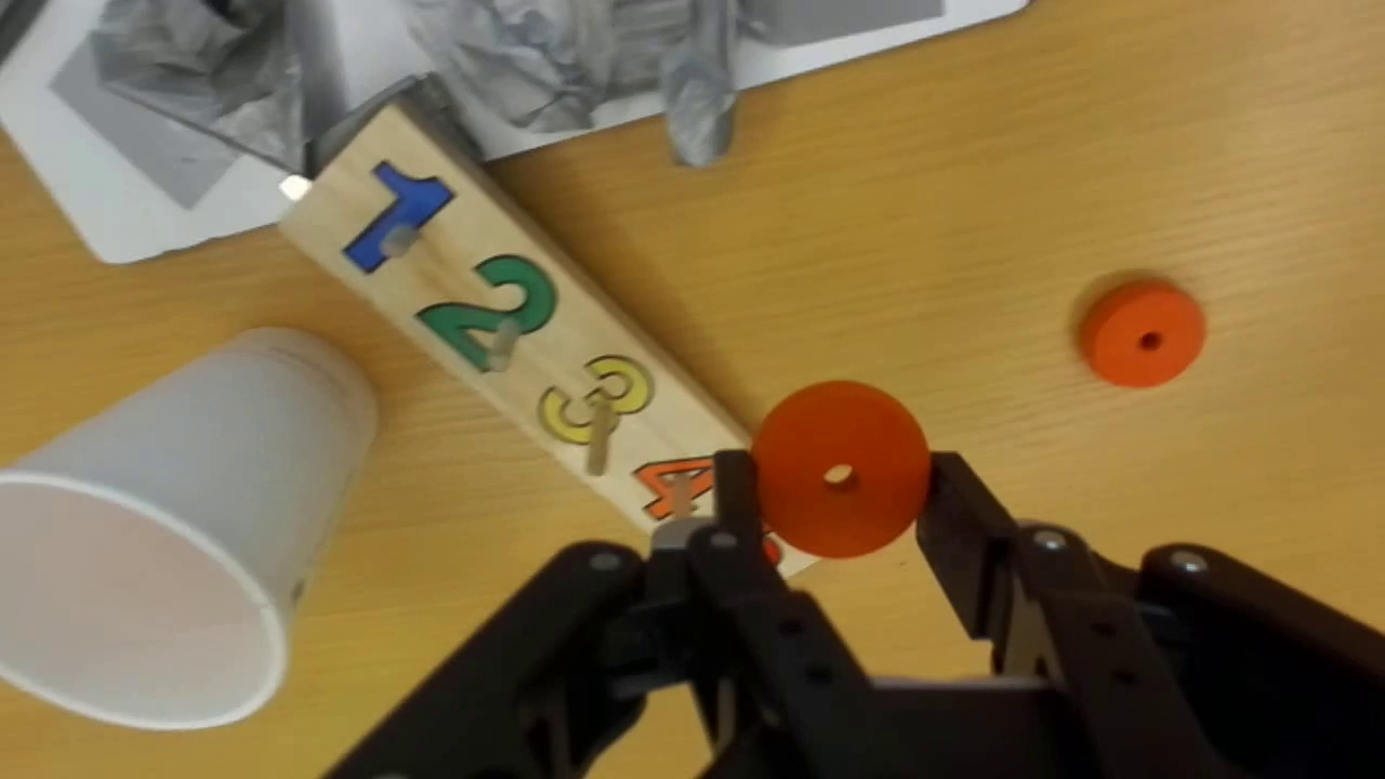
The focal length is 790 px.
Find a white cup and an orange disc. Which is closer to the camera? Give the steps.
White cup: at (237, 443), depth ≈ 21.8 cm
Orange disc: at (849, 422), depth ≈ 15.6 cm
Compare the depths: 15.6 < 21.8
Closer to the camera: orange disc
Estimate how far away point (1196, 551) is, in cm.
12.1
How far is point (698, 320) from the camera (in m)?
0.268
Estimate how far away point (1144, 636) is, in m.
0.095
